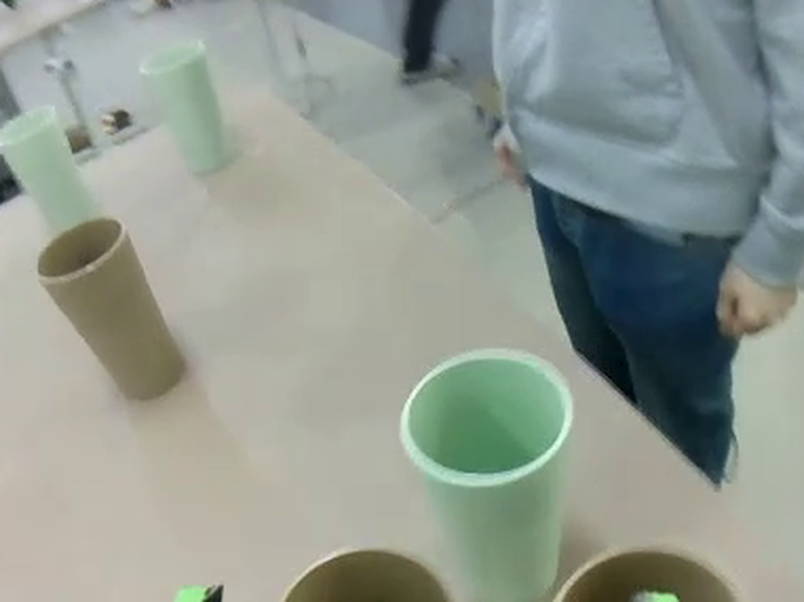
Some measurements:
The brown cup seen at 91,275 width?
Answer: Around 2.9 inches
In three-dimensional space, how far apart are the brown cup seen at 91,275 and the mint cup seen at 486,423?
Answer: Around 13.6 inches
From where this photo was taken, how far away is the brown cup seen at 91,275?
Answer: Around 23.0 inches
